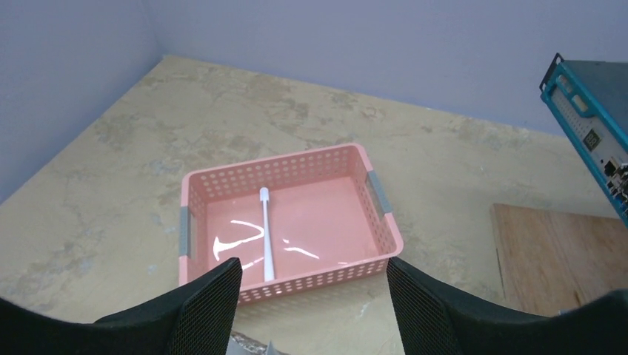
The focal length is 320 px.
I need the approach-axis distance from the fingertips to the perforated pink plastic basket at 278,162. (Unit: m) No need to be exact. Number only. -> 0.33
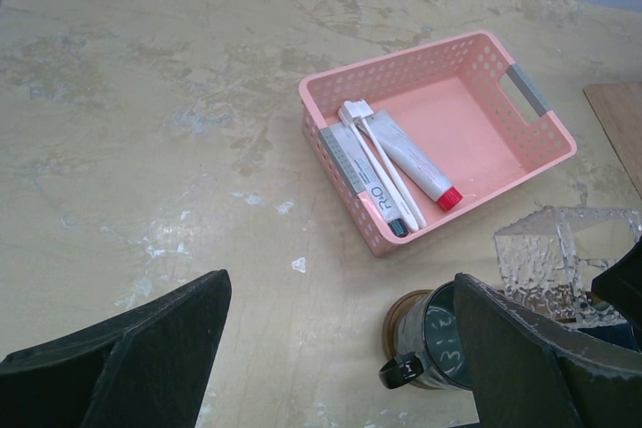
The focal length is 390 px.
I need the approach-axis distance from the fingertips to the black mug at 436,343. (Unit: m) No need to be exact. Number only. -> 0.05
